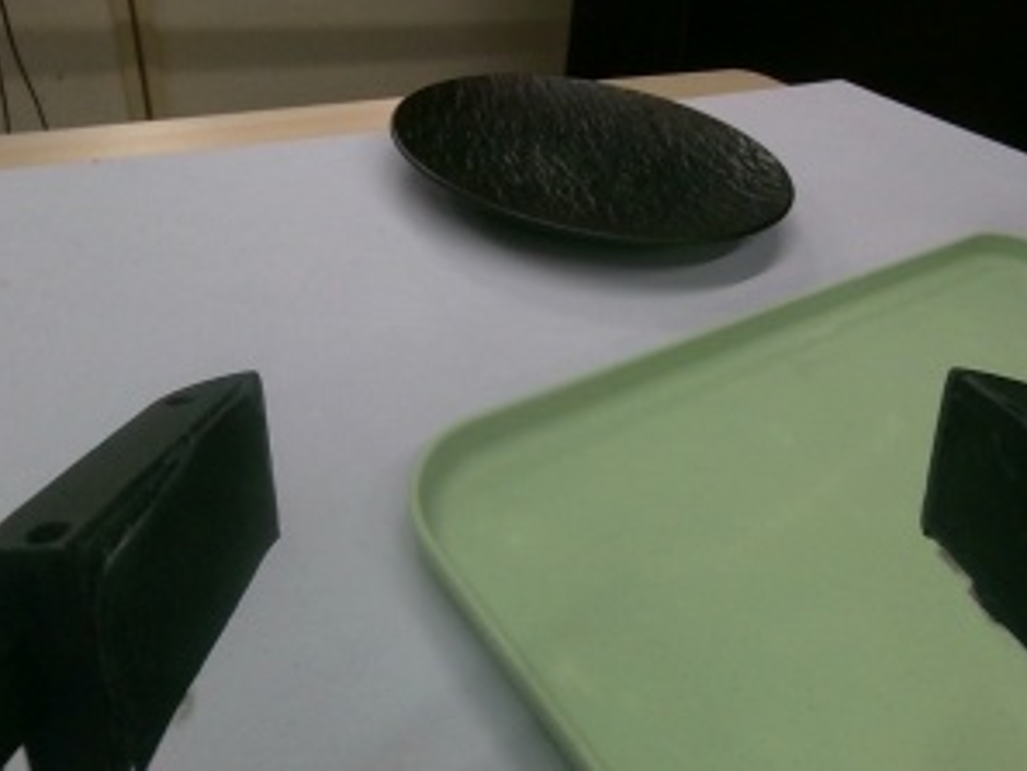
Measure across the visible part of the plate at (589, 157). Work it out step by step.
Actual span ≈ 20.0 cm
Edges: (391, 121), (791, 201)
Apparent span = √((791 − 391)² + (201 − 121)²) = 408 px
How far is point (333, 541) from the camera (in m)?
0.193
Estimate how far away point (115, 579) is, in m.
0.060
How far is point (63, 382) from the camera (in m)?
0.224
